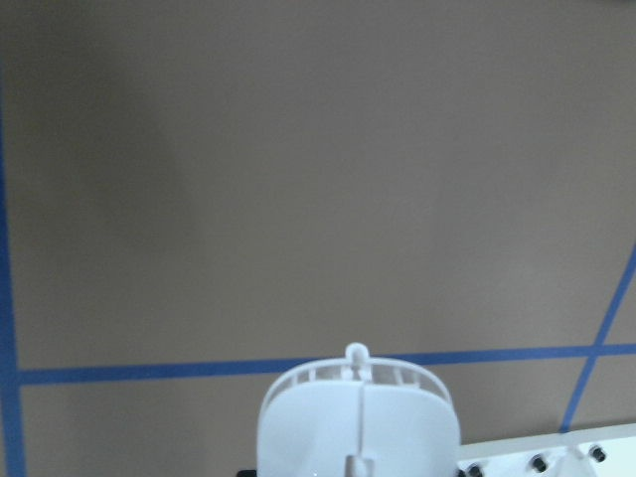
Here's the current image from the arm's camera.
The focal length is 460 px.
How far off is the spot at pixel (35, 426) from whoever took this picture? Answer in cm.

I'd say 25.9 cm.

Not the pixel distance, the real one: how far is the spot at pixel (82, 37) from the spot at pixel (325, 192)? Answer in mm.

I'd say 135 mm.

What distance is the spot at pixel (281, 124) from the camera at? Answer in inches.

9.3 in, roughly.

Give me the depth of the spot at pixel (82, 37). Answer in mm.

Somewhere near 200 mm.

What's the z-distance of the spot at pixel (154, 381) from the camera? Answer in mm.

Estimated at 270 mm.

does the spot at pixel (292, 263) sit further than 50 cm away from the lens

Nope.

